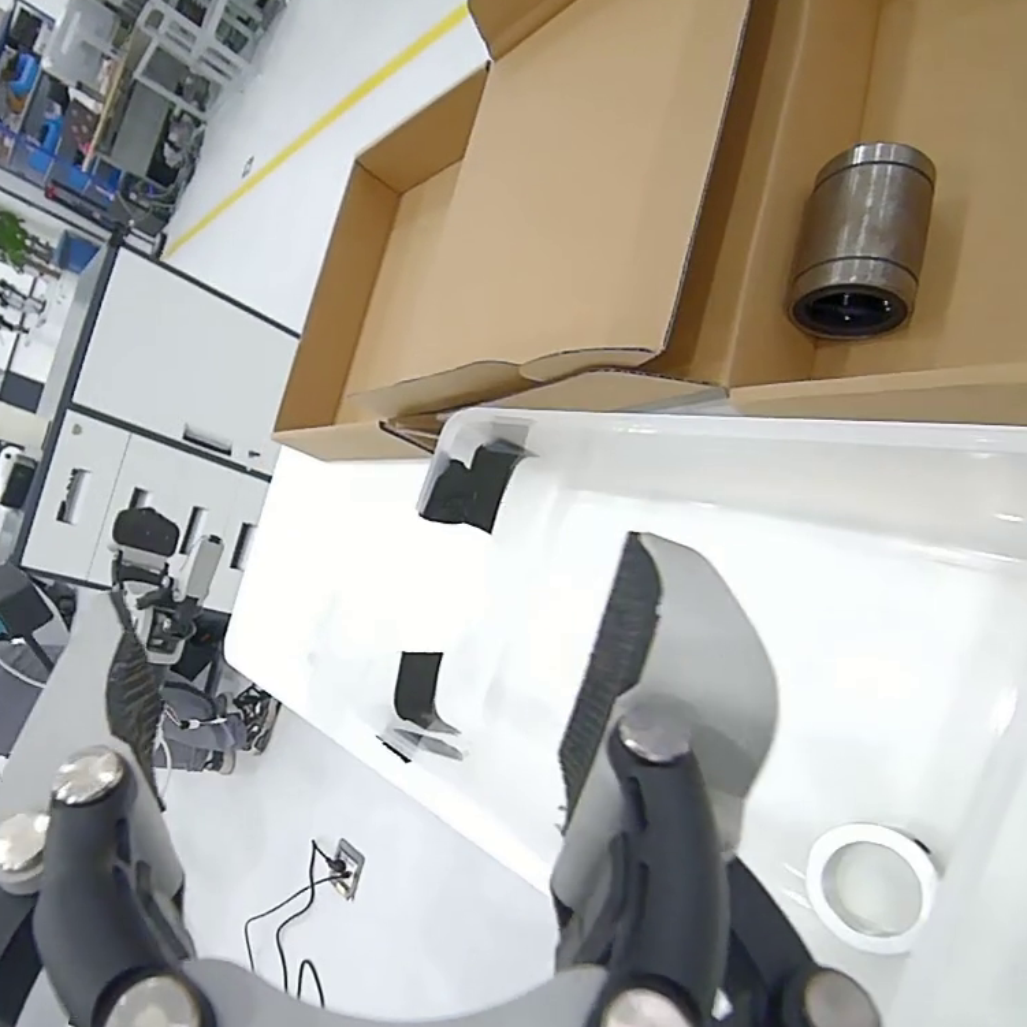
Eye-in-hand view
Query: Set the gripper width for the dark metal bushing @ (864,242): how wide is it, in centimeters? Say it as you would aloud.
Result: Five centimetres
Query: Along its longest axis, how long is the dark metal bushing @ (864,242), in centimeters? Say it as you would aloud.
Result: Nine centimetres
